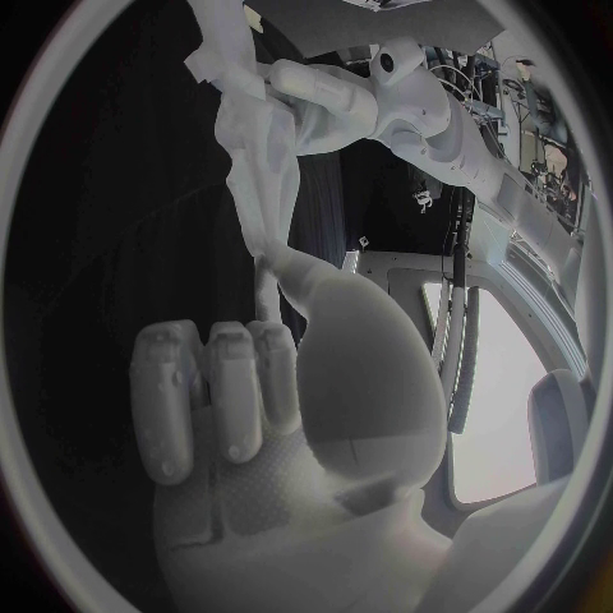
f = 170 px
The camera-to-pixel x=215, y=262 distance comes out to 1.7 ft.
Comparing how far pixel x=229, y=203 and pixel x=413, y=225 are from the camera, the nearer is pixel x=229, y=203.
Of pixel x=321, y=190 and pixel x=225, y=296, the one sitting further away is pixel x=321, y=190.
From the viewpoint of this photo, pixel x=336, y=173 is 6.7 ft away.
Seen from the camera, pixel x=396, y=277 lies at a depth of 7.4 ft.
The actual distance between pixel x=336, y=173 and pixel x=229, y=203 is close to 6.6 ft.
